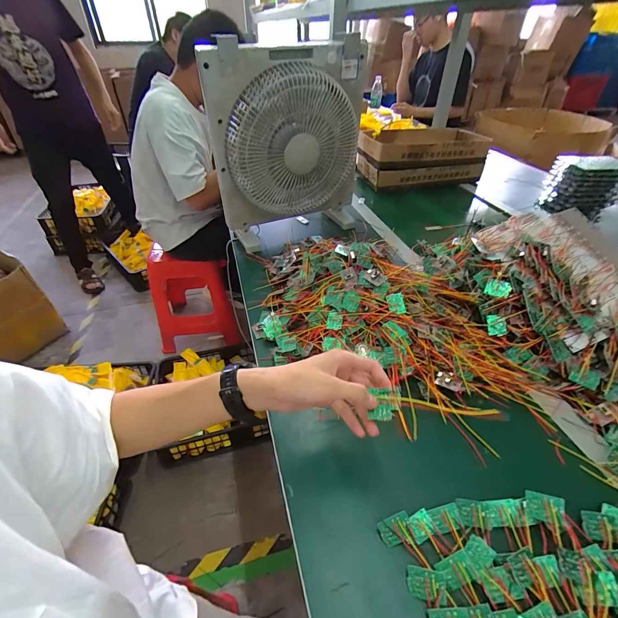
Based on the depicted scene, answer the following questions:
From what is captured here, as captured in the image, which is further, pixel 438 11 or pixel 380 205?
pixel 438 11

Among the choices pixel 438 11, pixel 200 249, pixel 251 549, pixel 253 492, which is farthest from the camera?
pixel 438 11

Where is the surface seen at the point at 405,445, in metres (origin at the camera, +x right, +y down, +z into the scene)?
(0.136, 0.193, 0.472)

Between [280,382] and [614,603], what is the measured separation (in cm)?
38.2

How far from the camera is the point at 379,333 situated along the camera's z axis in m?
0.542

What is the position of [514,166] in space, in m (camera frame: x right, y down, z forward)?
(0.968, -0.671, 1.551)

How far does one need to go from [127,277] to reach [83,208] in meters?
0.644

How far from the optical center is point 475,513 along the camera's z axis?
383 mm

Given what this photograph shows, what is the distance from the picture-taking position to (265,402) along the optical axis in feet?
1.238

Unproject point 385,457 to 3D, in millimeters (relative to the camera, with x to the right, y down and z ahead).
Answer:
(109, 211, 474)

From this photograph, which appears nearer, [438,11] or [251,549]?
[251,549]

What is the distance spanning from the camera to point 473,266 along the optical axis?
58.8cm

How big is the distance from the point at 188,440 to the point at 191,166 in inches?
35.59

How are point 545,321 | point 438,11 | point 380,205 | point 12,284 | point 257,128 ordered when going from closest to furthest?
1. point 545,321
2. point 257,128
3. point 380,205
4. point 12,284
5. point 438,11

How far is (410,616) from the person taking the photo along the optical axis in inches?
12.83

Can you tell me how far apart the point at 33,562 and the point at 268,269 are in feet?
2.089

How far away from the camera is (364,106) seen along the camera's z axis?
2415 mm

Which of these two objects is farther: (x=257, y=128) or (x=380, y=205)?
(x=380, y=205)

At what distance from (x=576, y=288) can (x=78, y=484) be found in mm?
727

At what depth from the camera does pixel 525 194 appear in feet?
4.678

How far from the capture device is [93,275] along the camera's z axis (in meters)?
2.069

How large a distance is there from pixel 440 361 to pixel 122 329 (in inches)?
70.80

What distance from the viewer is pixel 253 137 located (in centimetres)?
72.4
